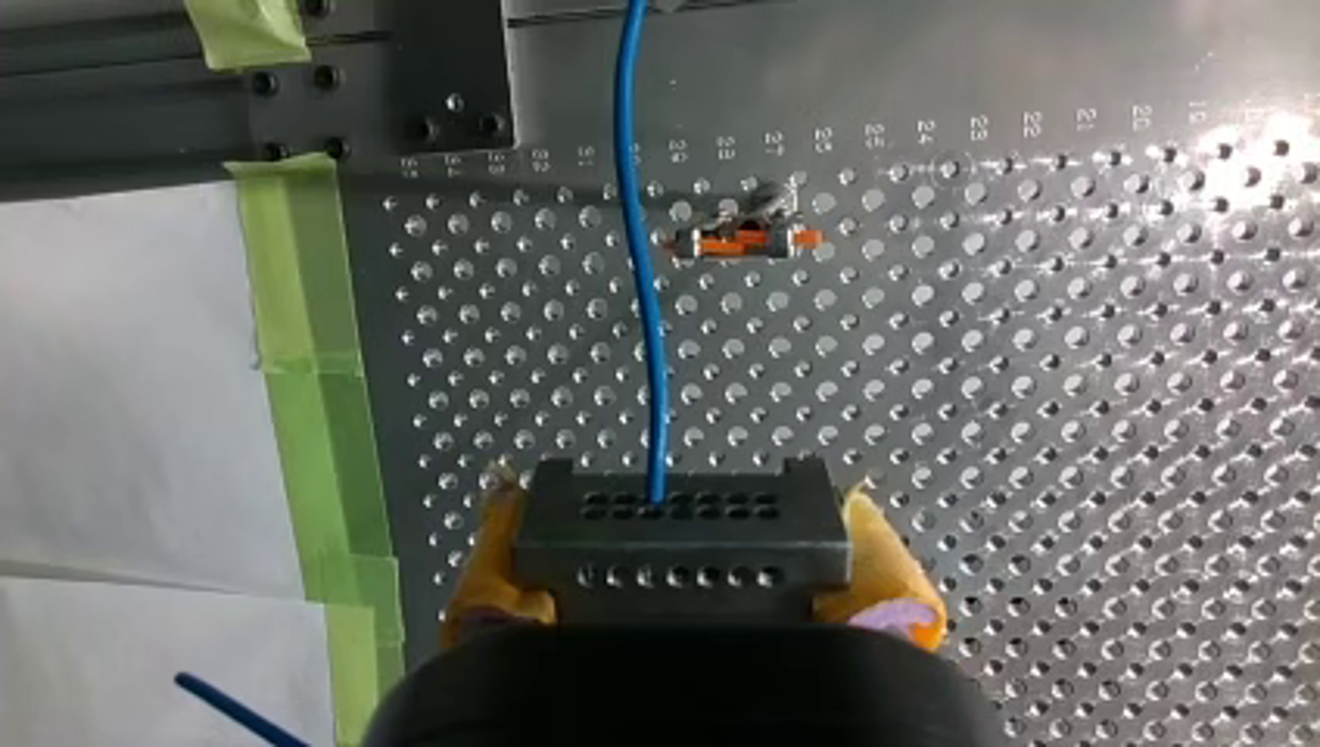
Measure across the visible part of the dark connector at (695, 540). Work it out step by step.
True size: about 4.1 cm
Endpoints: (515, 540), (845, 540)
Size in the image = 845 - 515 = 330 px
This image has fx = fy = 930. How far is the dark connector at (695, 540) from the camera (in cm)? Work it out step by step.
Distance = focal length * true size / size in the image = 930 * 4.1 / 330 = 11.6 cm
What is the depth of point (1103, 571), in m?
0.41
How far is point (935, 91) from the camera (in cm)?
37.1
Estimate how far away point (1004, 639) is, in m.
0.42
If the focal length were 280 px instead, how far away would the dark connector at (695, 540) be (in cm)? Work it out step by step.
Distance = focal length * true size / size in the image = 280 * 4.1 / 330 = 3.5 cm
